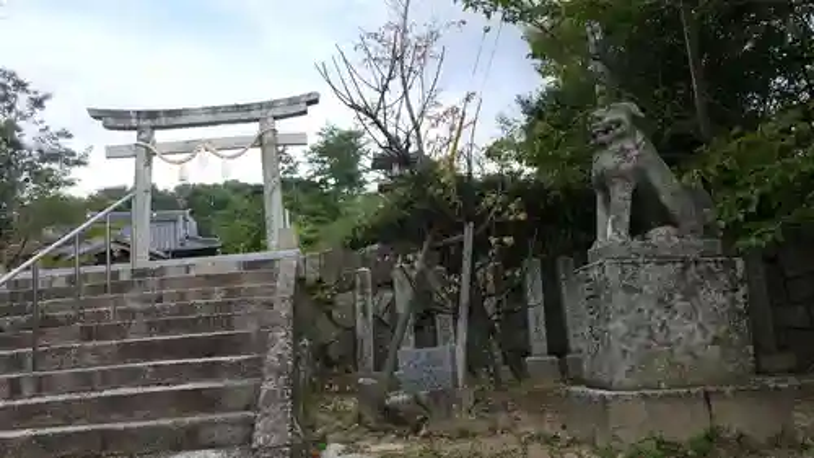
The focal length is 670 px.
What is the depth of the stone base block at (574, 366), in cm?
901.6
